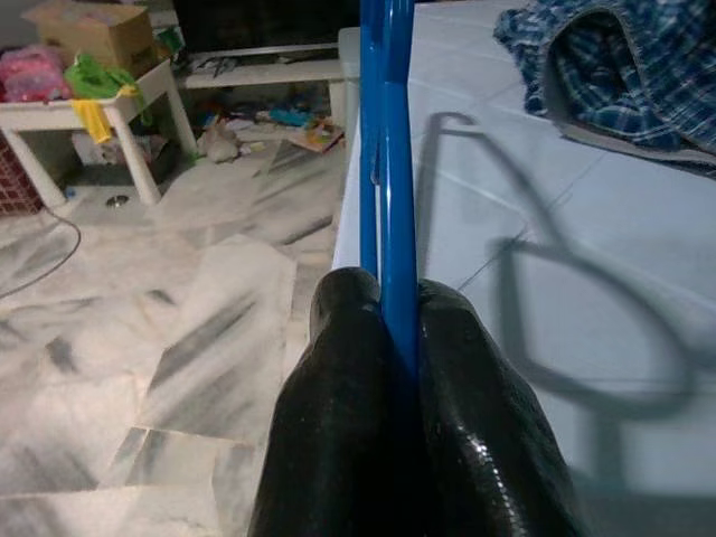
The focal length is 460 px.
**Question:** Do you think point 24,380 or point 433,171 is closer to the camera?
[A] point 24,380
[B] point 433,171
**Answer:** B

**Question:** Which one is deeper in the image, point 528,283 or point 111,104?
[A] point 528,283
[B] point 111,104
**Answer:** B

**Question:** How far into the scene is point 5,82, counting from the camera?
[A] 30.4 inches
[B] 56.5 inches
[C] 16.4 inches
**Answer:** B

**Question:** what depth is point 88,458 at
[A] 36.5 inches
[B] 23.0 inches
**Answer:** A

